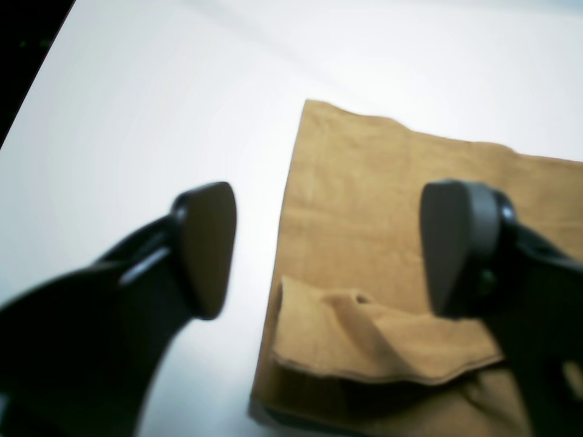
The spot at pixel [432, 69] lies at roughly 11.7 inches from the camera.
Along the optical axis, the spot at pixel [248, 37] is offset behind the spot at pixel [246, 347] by 4.7 inches.
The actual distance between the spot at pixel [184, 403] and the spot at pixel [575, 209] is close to 12.2 inches.
